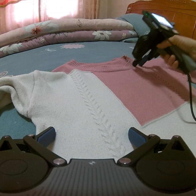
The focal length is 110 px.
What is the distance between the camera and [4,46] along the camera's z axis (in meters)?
0.545

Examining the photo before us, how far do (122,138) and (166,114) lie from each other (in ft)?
0.333

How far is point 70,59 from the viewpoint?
402 millimetres

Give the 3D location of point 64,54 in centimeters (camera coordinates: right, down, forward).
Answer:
(-14.5, -19.2, 45.6)

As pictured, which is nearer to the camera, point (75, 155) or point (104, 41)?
point (75, 155)

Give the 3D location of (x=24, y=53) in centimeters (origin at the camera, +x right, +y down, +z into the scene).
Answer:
(-46.5, -29.1, 56.1)

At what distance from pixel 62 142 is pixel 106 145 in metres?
0.054

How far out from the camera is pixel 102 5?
5.915 ft

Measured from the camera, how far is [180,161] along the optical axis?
4.6 centimetres

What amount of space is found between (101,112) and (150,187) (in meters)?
0.143

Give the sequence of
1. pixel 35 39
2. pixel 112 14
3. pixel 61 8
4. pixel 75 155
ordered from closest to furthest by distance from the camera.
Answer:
pixel 75 155 < pixel 35 39 < pixel 61 8 < pixel 112 14

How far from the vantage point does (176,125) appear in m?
0.156

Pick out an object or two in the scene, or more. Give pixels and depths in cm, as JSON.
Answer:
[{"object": "pink-and-white knit sweater", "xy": [93, 93], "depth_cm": 21.6}]

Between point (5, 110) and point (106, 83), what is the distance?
22.4 cm

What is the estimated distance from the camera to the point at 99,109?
18.2 cm

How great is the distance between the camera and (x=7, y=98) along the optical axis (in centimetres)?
16.3

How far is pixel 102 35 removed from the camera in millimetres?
791

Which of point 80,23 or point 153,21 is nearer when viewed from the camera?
point 153,21
